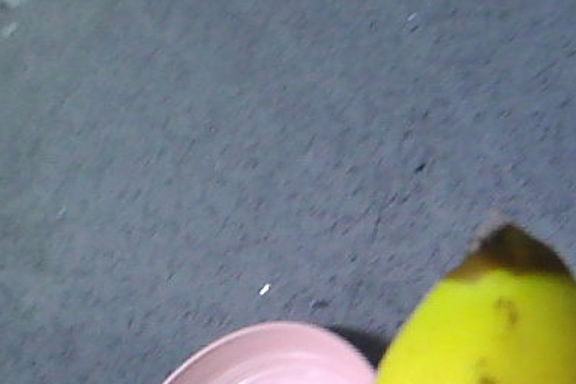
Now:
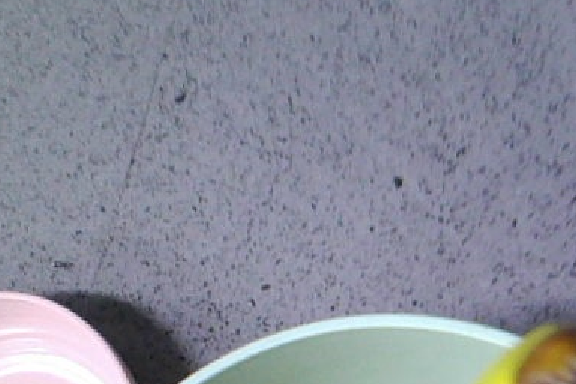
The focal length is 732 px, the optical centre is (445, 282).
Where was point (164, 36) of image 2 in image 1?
[406, 118]
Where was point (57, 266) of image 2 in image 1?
[315, 305]
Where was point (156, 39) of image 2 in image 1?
[400, 120]
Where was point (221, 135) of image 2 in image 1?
[455, 196]
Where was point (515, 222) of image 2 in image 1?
out of view
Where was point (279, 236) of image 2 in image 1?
hidden
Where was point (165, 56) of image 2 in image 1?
[408, 133]
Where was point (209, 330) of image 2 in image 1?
hidden
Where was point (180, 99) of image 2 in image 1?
[420, 168]
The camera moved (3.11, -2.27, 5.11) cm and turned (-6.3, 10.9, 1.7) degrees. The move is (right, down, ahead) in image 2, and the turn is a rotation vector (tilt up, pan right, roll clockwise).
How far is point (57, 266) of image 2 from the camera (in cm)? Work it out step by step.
Same point in image 1: (315, 305)
Lens distortion: small
Without the rotation = (315, 305) rotated by (6.3, -10.9, -1.7) degrees = (163, 229)
Parallax in x = 163 - 57 = 106 px
Pixels from centre = 163 - 445 = -282 px
Depth = (focal length · move right - pixels from centre · move ahead) / parallax = (732 · 3.11 - (-282) · 5.11) / 106 = (2276.52 - (-1441.02)) / 106 = 3717.54 / 106 = 35.1 cm
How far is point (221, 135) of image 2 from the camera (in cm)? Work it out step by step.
Same point in image 1: (455, 196)
Lens distortion: small
Without the rotation = (455, 196) rotated by (6.3, -10.9, -1.7) degrees = (309, 113)
Parallax in x = 309 - 221 = 88 px
Pixels from centre = 309 - 445 = -136 px
Depth = (focal length · move right - pixels from centre · move ahead) / parallax = (732 · 3.11 - (-136) · 5.11) / 88 = (2276.52 - (-694.96)) / 88 = 2971.48 / 88 = 33.8 cm
